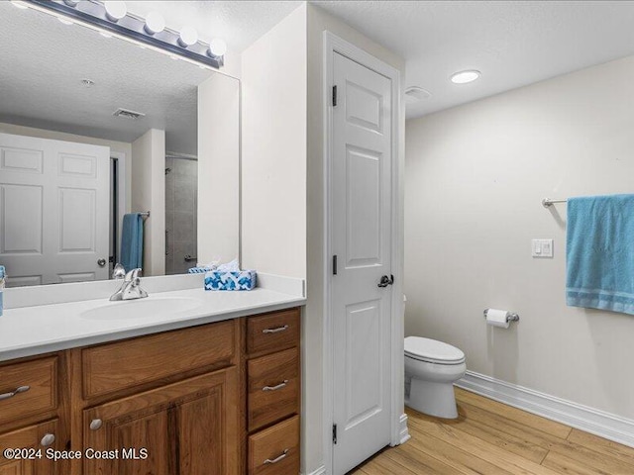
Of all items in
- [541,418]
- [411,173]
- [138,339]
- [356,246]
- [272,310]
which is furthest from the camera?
[411,173]

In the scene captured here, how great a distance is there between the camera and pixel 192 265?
6.04 feet

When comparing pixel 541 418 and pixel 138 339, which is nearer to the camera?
pixel 138 339

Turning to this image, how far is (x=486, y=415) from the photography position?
2275mm

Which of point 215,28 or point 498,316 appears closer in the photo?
point 215,28

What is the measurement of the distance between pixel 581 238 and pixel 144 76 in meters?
2.59

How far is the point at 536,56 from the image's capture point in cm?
198

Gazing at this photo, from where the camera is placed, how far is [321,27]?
1.58 metres

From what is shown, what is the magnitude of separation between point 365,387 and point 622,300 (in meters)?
1.54

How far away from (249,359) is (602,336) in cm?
209

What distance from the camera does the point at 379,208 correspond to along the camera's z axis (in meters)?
1.88

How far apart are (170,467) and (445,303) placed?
222 centimetres

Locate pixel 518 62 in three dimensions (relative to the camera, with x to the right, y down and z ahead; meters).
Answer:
(1.19, -1.03, 2.05)

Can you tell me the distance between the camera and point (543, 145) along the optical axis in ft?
7.52

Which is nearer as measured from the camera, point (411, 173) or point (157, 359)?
point (157, 359)

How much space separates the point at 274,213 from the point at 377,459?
1.41 metres

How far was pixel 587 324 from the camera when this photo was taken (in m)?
2.11

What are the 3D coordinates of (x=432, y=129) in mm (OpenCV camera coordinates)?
(955, -897, 2861)

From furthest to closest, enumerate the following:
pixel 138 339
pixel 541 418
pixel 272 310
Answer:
pixel 541 418, pixel 272 310, pixel 138 339

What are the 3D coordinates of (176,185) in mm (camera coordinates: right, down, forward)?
(-737, -273, 1817)

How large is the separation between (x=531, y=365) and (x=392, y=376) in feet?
3.59

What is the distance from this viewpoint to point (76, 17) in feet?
4.79

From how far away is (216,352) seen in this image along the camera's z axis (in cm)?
129
